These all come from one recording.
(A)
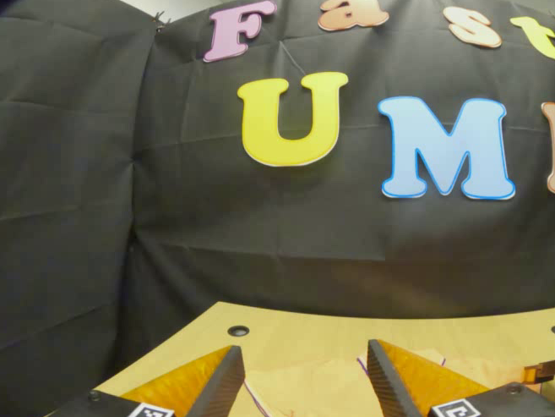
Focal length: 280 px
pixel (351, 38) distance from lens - 76.8 centimeters
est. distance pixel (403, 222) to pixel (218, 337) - 60.6 centimeters
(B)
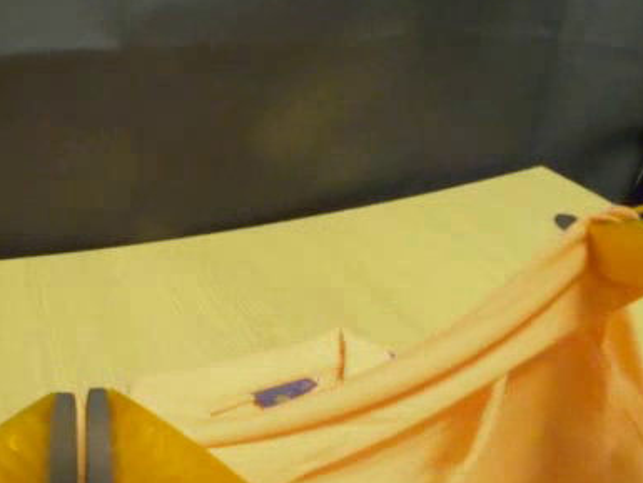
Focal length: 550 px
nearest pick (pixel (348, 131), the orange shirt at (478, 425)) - The orange shirt at (478, 425)
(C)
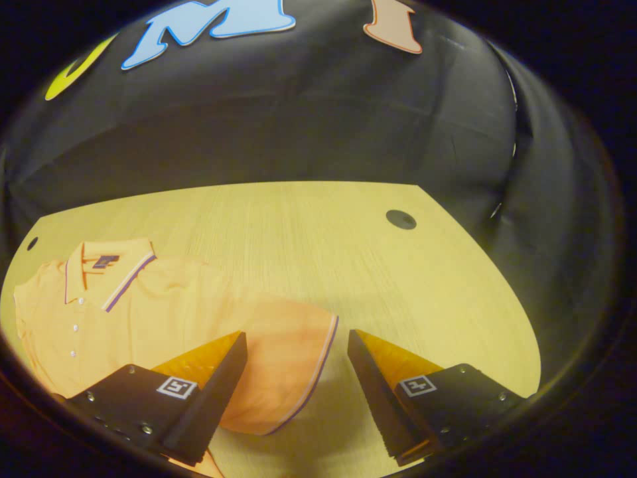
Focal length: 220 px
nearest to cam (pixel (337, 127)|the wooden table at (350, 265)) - The wooden table at (350, 265)
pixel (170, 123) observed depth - 25.4 centimeters
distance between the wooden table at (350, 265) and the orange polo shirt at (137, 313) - 24.2 centimeters
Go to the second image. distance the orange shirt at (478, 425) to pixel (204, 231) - 32.7 centimeters
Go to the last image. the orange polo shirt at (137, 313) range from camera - 14.4 centimeters
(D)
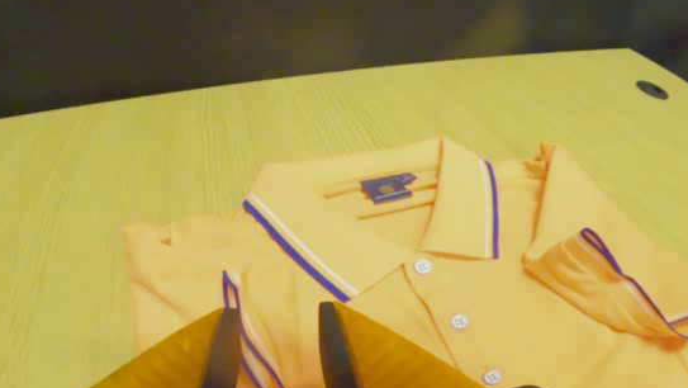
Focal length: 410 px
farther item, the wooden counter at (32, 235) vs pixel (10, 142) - Pixel (10, 142)
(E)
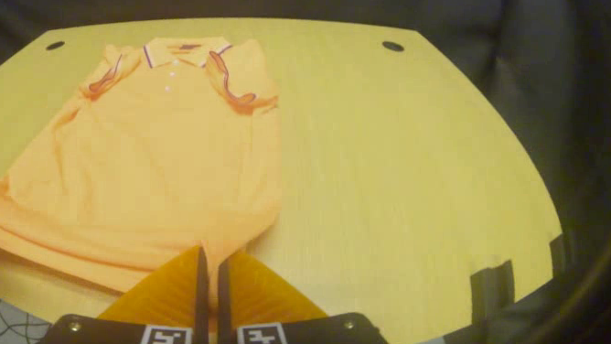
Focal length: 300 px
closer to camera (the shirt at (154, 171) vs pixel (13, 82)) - The shirt at (154, 171)
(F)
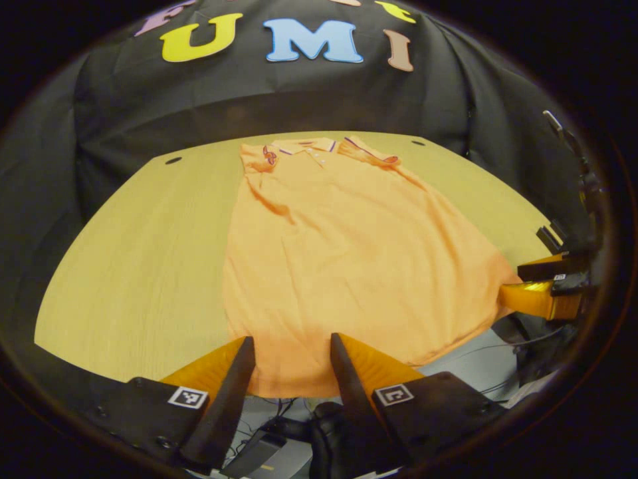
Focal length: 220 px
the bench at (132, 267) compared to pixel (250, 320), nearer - Pixel (250, 320)
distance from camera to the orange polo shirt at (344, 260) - 22.4 centimeters
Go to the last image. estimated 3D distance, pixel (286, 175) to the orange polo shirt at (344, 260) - 23.4 centimeters
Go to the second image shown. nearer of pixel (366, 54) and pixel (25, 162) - Pixel (25, 162)
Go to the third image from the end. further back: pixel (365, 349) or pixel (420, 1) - Pixel (420, 1)
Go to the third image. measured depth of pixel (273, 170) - 37.8 centimeters
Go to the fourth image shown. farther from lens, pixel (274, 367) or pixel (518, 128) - Pixel (518, 128)
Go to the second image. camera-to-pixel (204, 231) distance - 50.6 centimeters
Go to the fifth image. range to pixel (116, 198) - 25.9 centimeters
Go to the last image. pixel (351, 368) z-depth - 9.5 centimeters
